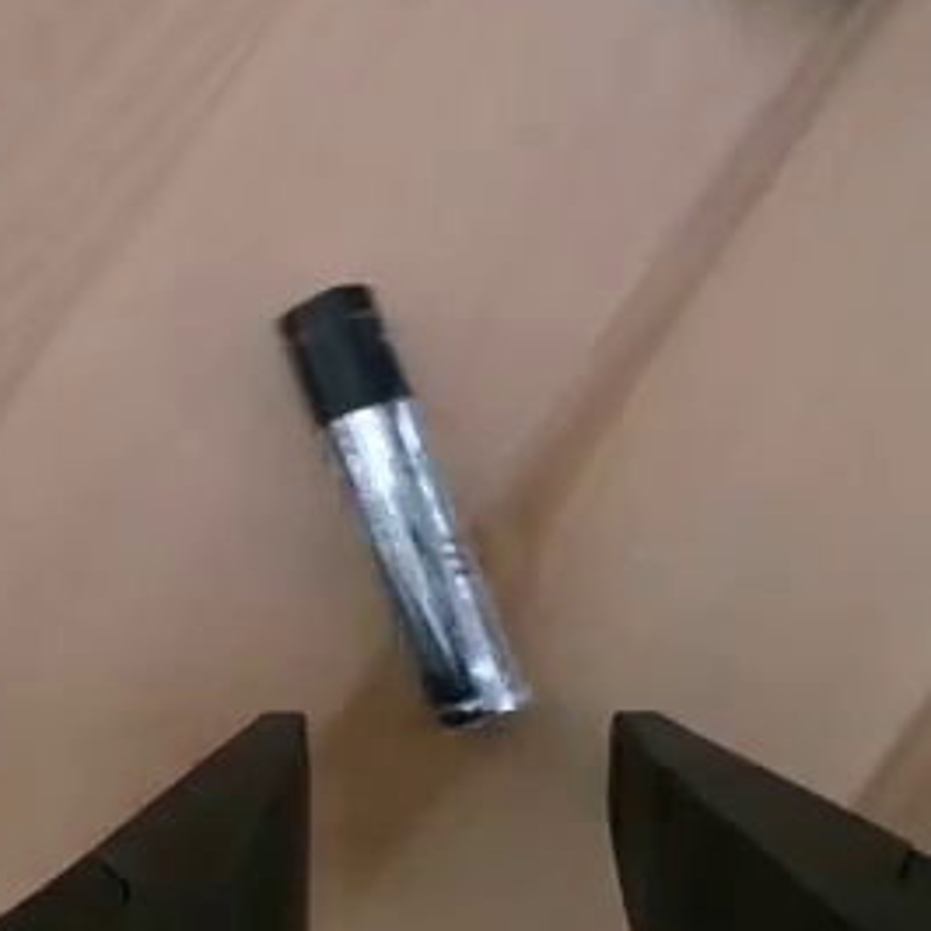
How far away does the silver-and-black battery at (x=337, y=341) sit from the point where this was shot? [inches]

4.3 in

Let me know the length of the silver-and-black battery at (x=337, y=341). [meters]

0.043 m

